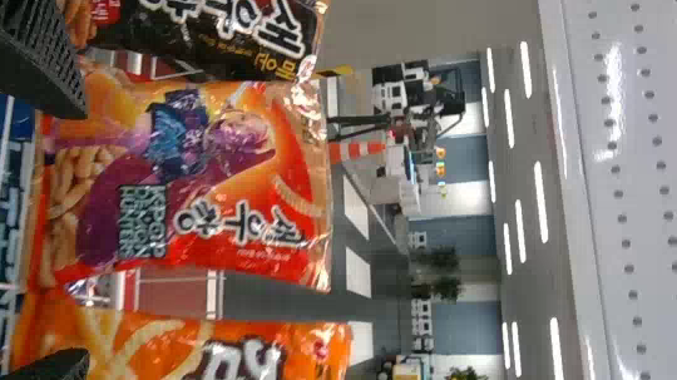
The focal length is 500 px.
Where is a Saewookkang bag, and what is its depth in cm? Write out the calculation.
Pixel: (179, 172)
Opposite edges: (45, 174), (329, 177)
Span in the image = √((329 − 45)² + (177 − 174)²) = 284 px
Real span ≈ 20.3 cm
Depth = focal length × real span / span in the image = 500 × 20.3 / 284 = 35.7 cm
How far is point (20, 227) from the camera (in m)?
0.390
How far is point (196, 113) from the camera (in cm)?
35.0
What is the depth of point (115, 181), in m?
0.329
